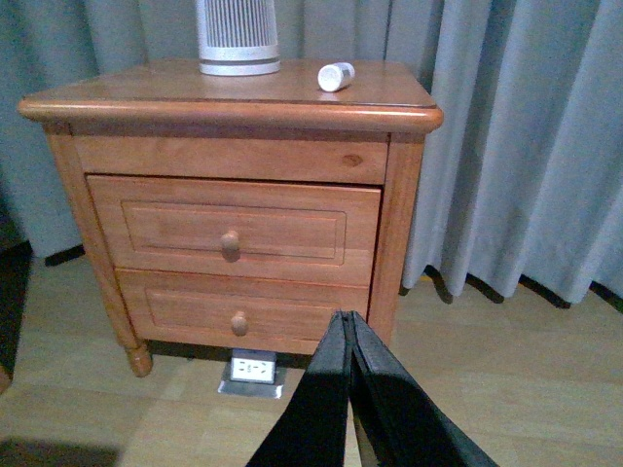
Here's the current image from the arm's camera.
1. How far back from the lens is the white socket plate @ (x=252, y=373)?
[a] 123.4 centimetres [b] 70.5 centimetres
[b] 70.5 centimetres
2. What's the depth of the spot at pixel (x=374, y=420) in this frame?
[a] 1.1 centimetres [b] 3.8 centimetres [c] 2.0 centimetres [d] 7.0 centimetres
[d] 7.0 centimetres
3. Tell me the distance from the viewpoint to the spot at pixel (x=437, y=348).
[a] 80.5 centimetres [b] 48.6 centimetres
[a] 80.5 centimetres
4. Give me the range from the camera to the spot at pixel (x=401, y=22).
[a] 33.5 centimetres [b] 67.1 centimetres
[b] 67.1 centimetres
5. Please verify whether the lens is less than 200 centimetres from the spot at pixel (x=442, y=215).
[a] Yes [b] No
[a] Yes
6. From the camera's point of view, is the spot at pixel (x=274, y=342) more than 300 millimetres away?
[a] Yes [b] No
[a] Yes
